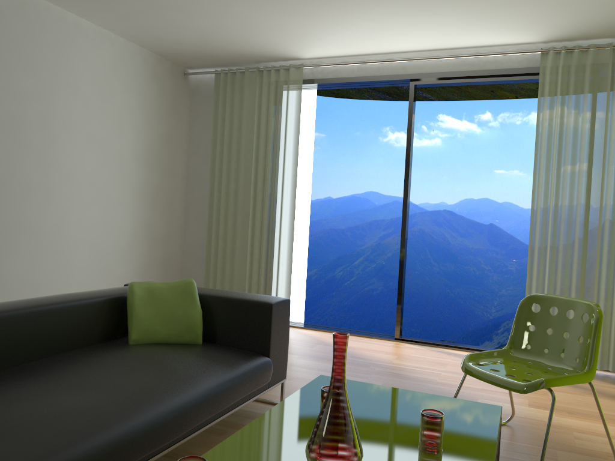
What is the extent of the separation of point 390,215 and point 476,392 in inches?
304

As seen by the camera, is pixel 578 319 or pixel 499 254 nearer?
pixel 578 319

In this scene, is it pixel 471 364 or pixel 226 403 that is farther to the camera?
pixel 471 364

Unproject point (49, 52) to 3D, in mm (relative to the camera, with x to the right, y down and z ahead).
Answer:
(-1994, -1376, 4117)

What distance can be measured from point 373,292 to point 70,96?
7955 millimetres

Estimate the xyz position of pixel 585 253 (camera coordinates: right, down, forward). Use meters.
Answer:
(2.22, 0.18, 4.24)

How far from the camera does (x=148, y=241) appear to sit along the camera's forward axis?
17.4 ft

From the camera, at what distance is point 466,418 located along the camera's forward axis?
80.3 inches

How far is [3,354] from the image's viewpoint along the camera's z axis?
223 centimetres

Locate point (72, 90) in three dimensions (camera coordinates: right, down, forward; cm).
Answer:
(-191, -114, 435)

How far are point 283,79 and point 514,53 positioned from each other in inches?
83.8

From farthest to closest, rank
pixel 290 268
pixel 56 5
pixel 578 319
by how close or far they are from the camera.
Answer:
pixel 290 268 > pixel 56 5 > pixel 578 319

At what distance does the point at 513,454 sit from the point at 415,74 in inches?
135

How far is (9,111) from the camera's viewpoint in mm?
3831

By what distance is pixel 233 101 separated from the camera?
18.1ft

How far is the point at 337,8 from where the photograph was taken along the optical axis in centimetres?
389

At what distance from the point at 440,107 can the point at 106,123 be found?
7.76m

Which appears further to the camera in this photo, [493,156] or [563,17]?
[493,156]

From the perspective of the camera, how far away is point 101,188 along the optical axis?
185 inches

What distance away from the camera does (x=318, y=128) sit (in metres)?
11.0

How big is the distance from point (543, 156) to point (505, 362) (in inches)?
90.8

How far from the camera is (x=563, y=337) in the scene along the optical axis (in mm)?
2636

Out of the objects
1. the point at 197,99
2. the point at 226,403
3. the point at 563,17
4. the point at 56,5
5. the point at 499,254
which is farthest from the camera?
the point at 499,254
